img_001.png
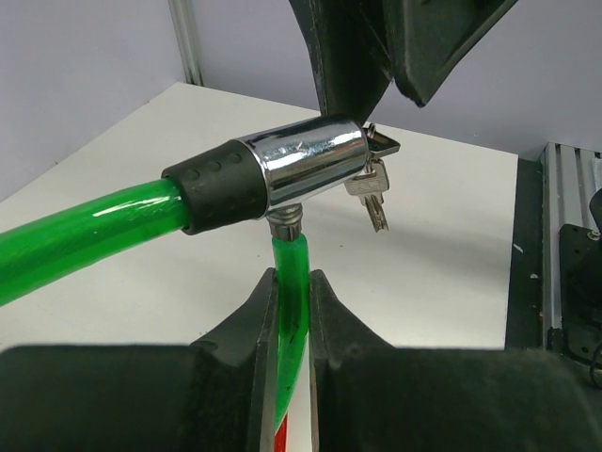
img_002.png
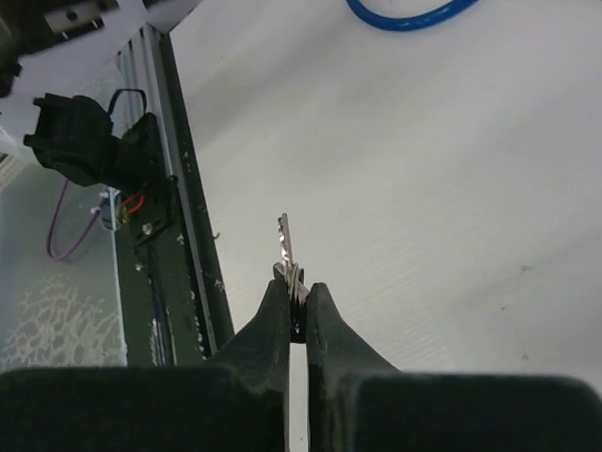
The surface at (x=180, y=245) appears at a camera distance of 52.3cm.
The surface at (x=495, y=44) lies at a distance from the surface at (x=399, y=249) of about 19.3cm.
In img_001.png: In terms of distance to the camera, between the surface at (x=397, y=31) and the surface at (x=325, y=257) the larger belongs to the surface at (x=325, y=257).
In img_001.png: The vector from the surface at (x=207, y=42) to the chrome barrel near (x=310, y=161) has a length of 81.2cm.
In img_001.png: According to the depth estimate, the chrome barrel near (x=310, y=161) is 9.4cm from the camera.
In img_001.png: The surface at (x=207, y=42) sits 77.7cm from the camera.
